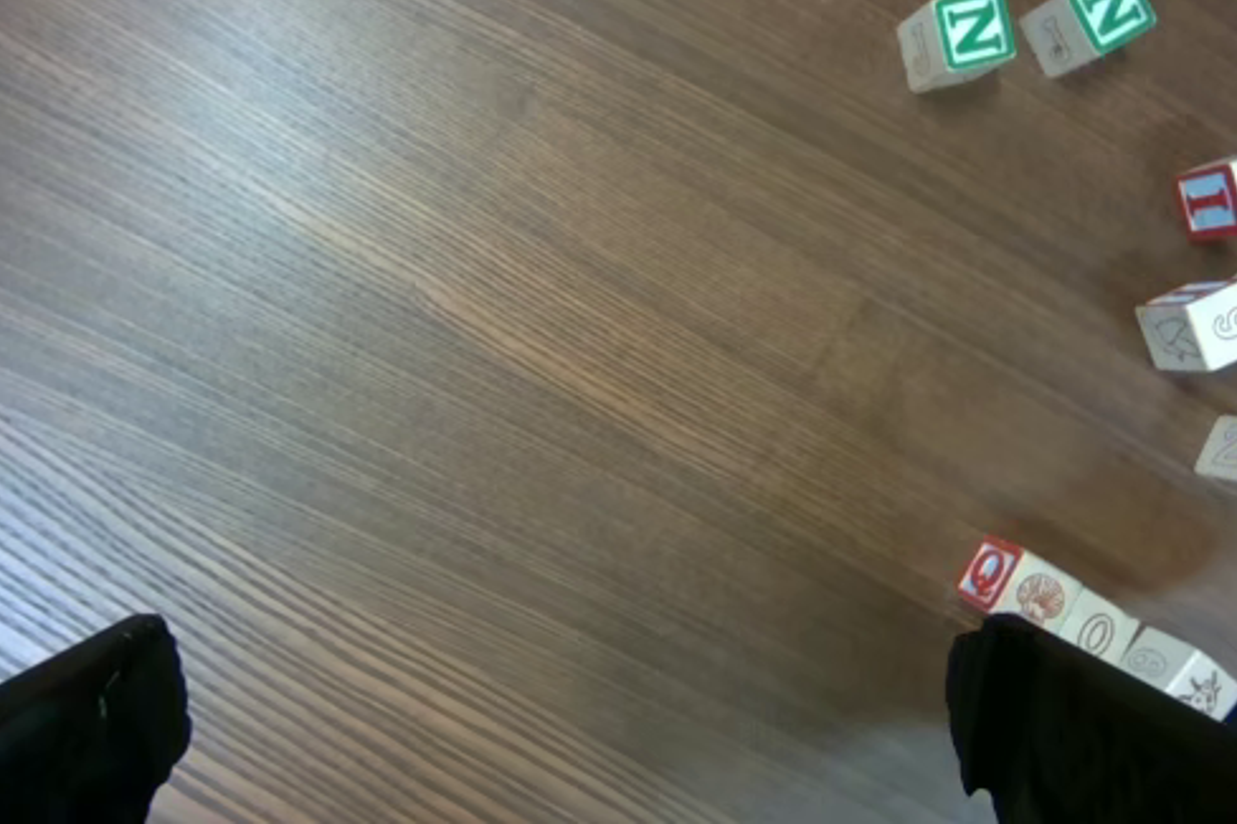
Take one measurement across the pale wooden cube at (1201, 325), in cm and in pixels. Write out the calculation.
Physical size: about 3.6 cm
Endpoints: (1187, 285), (1217, 368)
Apparent size = sqrt((1217 - 1187)^2 + (368 - 285)^2) = 88 px
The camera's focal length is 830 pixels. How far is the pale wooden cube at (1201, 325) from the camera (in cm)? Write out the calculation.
Distance = focal length * physical size / apparent size = 830 * 3.6 / 88 = 34.0 cm
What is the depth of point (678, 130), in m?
0.343
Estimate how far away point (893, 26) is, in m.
0.349
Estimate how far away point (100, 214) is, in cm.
32.4
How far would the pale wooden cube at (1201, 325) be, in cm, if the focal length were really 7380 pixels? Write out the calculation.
Distance = focal length * physical size / apparent size = 7380 * 3.6 / 88 = 301.9 cm
